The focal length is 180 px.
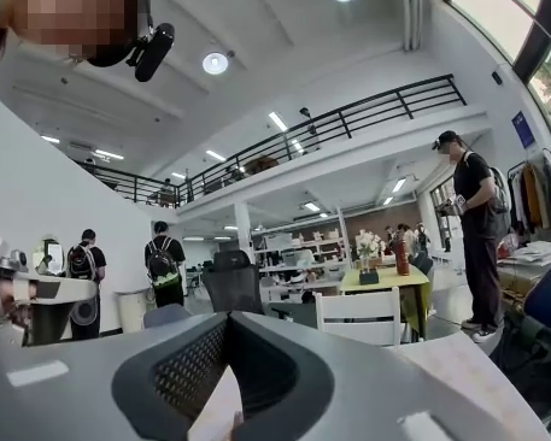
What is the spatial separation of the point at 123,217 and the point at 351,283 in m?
3.333

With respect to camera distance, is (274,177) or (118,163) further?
(118,163)

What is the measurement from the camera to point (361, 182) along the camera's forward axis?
4.689 m

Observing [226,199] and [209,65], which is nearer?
[209,65]

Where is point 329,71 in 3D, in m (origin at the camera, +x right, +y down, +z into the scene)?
(1.514, -3.630, 3.850)

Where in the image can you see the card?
(207,436)

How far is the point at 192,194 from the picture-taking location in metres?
5.248

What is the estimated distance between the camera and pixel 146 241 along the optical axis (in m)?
2.745

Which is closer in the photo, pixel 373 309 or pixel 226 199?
pixel 373 309

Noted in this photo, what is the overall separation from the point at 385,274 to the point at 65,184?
4026 millimetres

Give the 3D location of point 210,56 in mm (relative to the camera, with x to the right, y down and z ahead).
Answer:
(-1094, -3296, 2722)

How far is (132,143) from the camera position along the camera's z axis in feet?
17.128

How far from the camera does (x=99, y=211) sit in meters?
1.966

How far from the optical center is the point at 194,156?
636.6 cm

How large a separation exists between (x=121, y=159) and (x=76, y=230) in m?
6.145

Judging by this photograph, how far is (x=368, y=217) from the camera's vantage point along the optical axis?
6858 millimetres

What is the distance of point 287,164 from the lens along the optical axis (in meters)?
3.626

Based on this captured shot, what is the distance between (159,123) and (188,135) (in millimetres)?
1128
